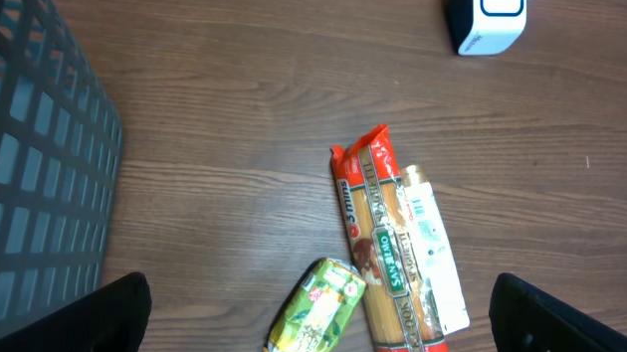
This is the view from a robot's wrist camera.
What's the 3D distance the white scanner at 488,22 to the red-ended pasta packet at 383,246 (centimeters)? 35.4 centimeters
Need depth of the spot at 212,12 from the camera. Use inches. 17.9 inches
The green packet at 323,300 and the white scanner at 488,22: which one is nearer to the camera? The green packet
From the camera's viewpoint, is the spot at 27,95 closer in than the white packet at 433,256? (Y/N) Y
